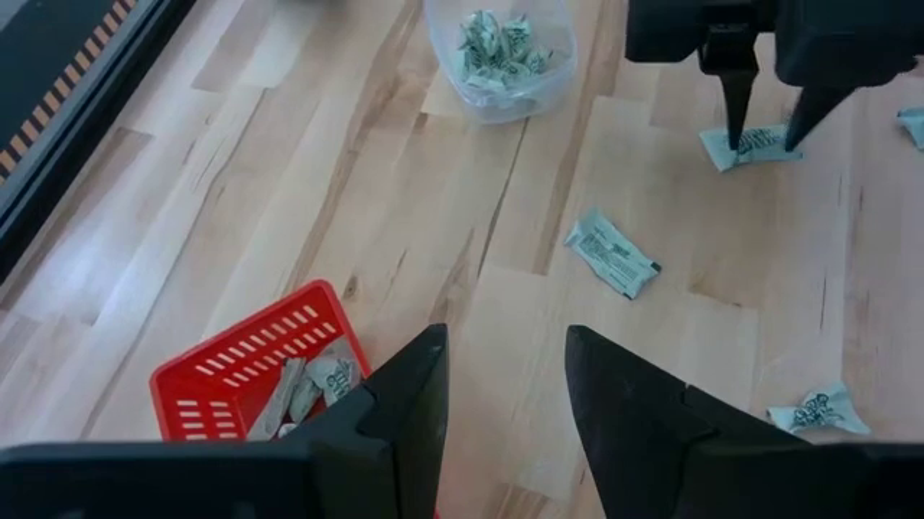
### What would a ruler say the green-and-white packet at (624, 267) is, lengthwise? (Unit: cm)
Roughly 5.9 centimeters at its longest.

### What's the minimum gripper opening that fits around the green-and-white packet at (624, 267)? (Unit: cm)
Around 3.0 centimeters across.

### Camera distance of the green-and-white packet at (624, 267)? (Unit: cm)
The depth is 30.2 centimeters.

